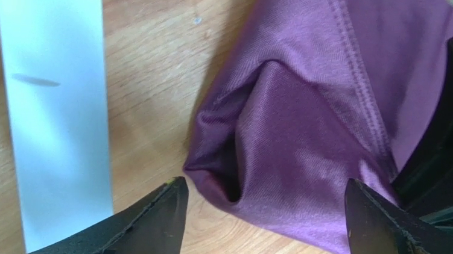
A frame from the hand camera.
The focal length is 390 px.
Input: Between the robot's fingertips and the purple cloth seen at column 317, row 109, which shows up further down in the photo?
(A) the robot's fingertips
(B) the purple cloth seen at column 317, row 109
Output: A
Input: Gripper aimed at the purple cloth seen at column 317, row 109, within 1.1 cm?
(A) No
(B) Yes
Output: A
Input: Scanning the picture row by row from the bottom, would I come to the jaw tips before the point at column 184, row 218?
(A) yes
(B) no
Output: B
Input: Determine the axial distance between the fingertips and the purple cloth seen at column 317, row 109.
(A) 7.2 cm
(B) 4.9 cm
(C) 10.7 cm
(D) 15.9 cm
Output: B
